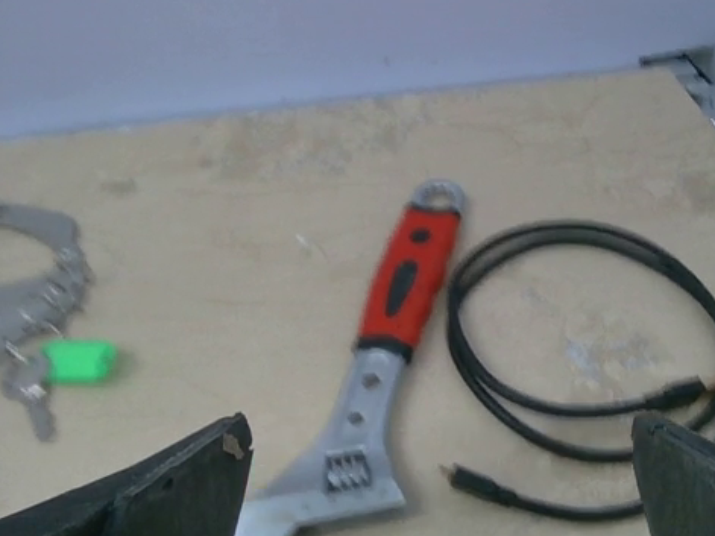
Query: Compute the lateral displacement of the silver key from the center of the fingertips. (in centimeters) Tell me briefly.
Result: Estimate: 20.5cm left.
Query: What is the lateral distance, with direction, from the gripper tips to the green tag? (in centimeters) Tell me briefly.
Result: 17.6cm left or so.
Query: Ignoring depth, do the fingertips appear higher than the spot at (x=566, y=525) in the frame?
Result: Yes.
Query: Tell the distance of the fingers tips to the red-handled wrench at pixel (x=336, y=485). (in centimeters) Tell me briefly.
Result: I'd put it at 13.5cm.
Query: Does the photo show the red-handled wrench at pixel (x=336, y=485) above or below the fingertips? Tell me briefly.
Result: In the photo, the red-handled wrench at pixel (x=336, y=485) is below the fingertips.
